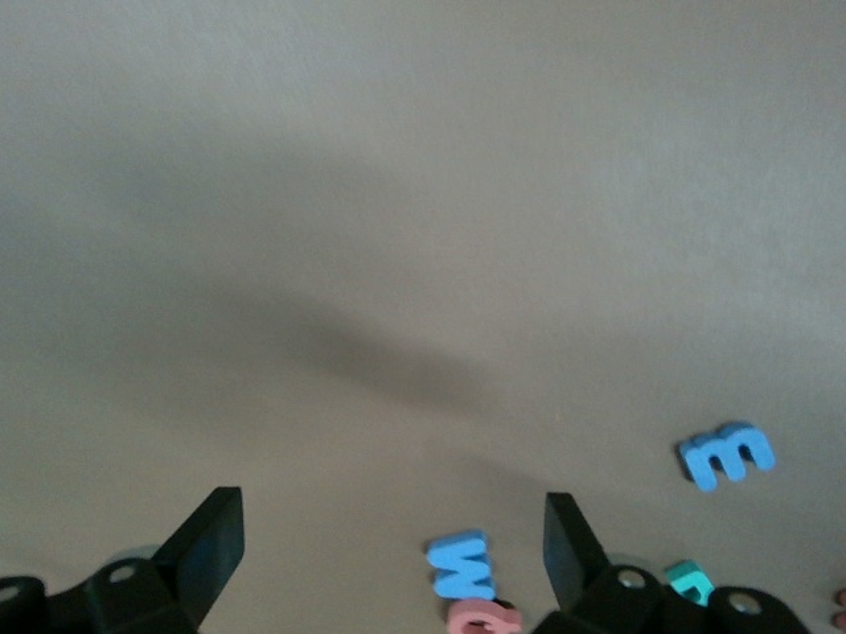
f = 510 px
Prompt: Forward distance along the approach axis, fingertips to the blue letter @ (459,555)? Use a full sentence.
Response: Looking down the gripper's axis, the fingertips are behind the blue letter @ (459,555) by 98mm.

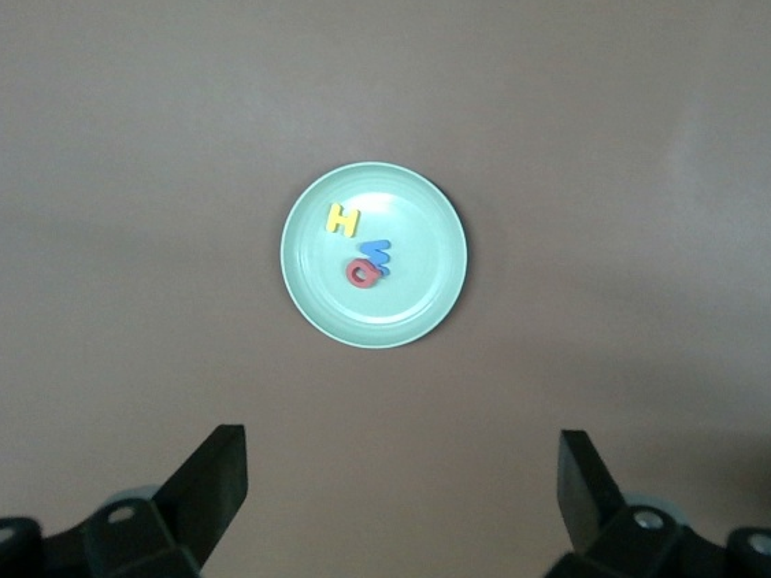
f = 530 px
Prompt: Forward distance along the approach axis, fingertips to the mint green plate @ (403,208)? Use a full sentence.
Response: Looking down the gripper's axis, the fingertips are behind the mint green plate @ (403,208) by 423mm.

